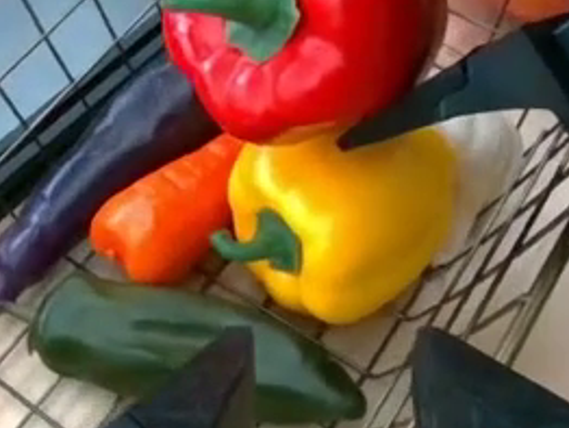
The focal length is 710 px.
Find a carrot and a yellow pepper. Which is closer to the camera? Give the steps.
Carrot: at (170, 216), depth: about 27.4 cm
Yellow pepper: at (344, 218), depth: about 23.5 cm
Comparison: 23.5 < 27.4
Answer: yellow pepper
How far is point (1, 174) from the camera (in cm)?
32.2
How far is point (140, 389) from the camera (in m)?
0.260
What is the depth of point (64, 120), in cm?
33.2
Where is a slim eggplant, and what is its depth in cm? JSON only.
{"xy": [94, 177], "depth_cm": 28.9}
